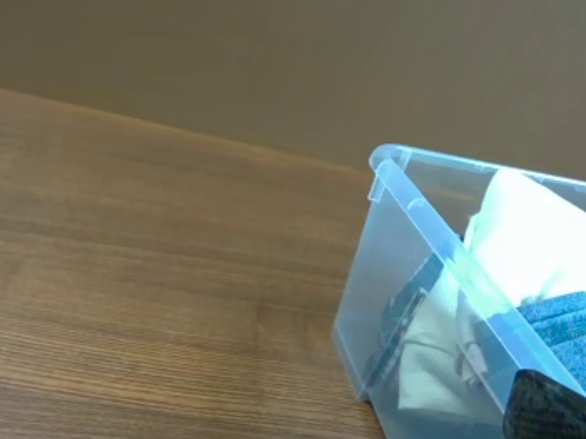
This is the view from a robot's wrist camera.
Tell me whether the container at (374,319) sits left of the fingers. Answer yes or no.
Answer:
no
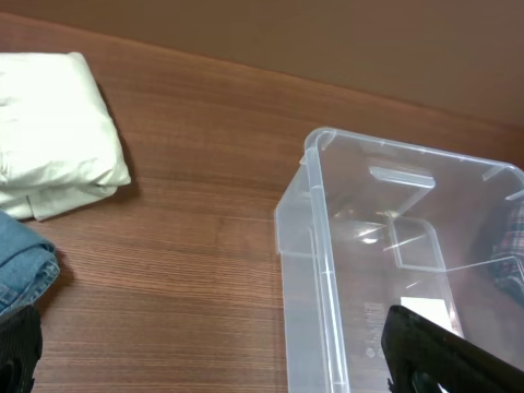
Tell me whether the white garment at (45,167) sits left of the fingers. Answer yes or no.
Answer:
yes
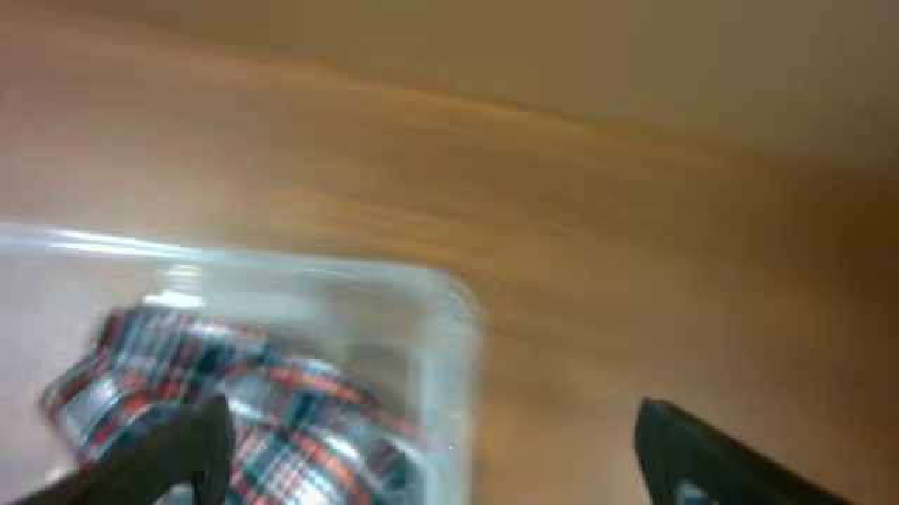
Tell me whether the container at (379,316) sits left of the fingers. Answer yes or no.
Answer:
yes
